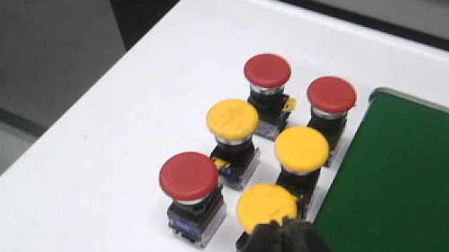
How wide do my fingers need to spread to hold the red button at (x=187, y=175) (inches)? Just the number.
1.5
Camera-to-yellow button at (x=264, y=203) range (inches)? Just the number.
10.9
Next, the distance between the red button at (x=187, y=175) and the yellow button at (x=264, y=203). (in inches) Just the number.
2.2
